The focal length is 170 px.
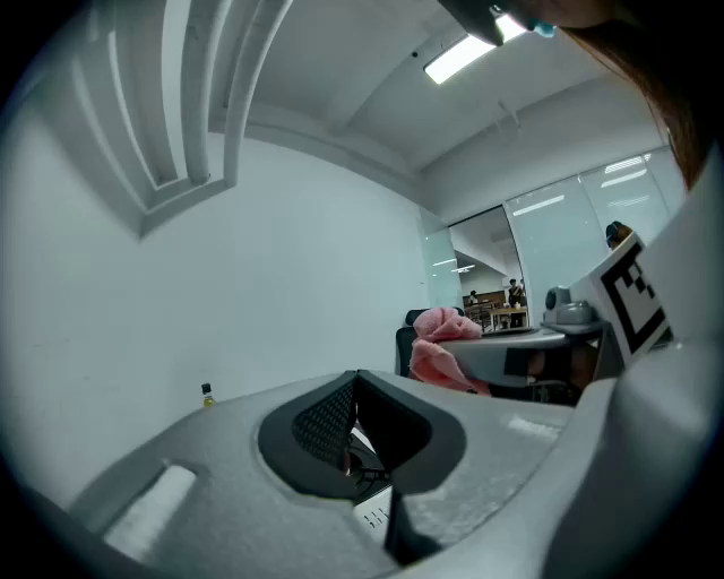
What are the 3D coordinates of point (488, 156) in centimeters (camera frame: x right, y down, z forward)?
(201.9, -204.0, 189.3)

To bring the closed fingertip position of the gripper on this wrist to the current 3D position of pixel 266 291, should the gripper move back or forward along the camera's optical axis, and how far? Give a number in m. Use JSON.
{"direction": "forward", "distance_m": 0.833}

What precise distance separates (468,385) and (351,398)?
93 millimetres

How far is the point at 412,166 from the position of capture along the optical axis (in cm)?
273.4

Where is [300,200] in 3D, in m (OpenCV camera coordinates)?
(-0.440, -0.650, 1.170)

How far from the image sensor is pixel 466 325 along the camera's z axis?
13.7 centimetres

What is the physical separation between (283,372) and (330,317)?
0.469 m

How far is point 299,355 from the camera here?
984 mm

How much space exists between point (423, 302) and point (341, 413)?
6.252 ft

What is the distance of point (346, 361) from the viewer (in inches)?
45.98

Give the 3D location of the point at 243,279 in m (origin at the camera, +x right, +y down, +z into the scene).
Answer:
(-0.662, -0.040, 0.876)

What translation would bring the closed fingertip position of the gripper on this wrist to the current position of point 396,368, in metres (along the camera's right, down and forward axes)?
(0.329, 0.676, 1.316)

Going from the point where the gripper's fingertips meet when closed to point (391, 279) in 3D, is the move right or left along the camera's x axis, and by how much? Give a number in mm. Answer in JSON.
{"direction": "right", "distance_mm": 304}

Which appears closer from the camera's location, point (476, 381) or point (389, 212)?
point (476, 381)

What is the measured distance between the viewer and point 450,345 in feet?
0.427

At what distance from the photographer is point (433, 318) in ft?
0.521

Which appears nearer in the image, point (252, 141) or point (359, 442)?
point (359, 442)

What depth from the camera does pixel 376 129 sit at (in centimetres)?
194.4

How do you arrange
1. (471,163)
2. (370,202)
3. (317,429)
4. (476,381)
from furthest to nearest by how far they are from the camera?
(471,163) → (370,202) → (476,381) → (317,429)

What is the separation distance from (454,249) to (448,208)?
703mm

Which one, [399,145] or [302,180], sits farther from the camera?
[399,145]

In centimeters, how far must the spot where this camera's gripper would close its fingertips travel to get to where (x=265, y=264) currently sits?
104.8

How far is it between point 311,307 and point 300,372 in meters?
0.424

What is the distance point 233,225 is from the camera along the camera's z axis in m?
0.874

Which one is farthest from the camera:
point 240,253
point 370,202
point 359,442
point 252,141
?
point 370,202

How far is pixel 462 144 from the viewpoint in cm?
215.2

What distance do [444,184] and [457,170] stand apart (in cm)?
34.7
